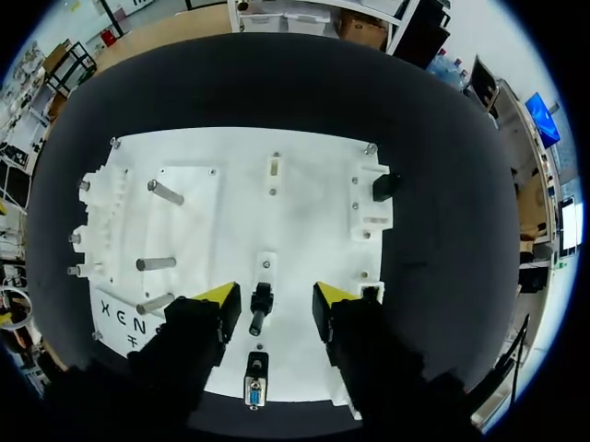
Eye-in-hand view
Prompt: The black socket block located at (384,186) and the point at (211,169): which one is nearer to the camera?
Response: The black socket block located at (384,186)

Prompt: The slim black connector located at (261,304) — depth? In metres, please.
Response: 0.099 m

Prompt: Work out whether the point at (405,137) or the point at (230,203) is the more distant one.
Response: The point at (405,137)

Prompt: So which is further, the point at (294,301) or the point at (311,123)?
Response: The point at (311,123)

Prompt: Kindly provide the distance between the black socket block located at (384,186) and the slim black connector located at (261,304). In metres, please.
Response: 0.106 m

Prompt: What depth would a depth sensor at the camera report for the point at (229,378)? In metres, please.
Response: 0.122 m

